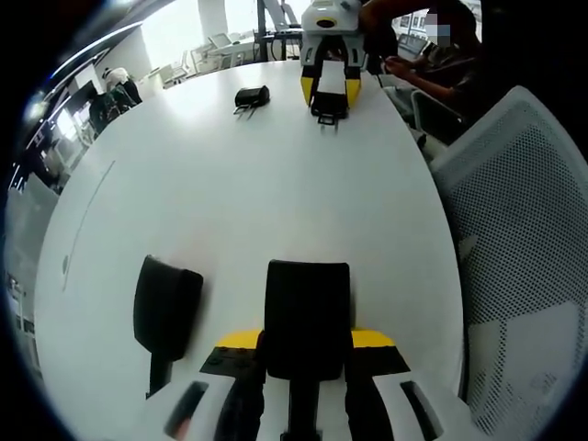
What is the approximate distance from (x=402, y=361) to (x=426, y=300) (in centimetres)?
8.0

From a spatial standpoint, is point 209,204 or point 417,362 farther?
point 209,204

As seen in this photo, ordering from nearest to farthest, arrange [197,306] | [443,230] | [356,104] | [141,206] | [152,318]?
[152,318]
[197,306]
[443,230]
[141,206]
[356,104]

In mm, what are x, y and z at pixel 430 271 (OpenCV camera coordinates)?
(104, 29, 134)

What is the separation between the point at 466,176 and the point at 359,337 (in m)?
0.201

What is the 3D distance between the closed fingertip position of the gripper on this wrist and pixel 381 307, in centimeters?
5.3

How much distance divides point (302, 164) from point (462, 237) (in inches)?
7.28

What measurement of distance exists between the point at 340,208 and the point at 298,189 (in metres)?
0.041

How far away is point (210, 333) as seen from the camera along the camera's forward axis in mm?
117

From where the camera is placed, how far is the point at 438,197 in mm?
166

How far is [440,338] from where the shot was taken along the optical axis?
109 millimetres

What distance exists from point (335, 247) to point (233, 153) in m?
0.153

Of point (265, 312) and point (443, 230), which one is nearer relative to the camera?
point (265, 312)

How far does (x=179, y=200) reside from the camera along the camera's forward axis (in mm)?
170

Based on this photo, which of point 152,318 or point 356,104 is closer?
point 152,318

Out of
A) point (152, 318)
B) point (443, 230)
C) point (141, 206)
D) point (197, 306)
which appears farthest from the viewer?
point (141, 206)

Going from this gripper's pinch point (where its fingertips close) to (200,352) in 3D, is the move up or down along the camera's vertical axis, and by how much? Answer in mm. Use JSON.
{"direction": "down", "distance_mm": 28}

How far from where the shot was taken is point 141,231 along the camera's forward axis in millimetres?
156

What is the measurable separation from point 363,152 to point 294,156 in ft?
0.247

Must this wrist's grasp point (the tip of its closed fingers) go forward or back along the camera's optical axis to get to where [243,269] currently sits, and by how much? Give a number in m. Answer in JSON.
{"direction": "forward", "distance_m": 0.023}

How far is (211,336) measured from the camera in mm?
116

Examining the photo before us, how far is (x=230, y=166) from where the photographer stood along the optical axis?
187mm

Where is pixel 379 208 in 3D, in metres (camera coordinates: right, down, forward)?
(0.066, -0.024, 0.160)

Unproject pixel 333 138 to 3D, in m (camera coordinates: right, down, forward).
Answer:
(0.035, -0.113, 0.203)

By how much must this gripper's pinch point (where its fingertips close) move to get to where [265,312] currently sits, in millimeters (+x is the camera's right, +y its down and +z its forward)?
(-24, -17, -18)

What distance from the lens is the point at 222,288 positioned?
132 mm

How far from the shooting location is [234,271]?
0.138 meters
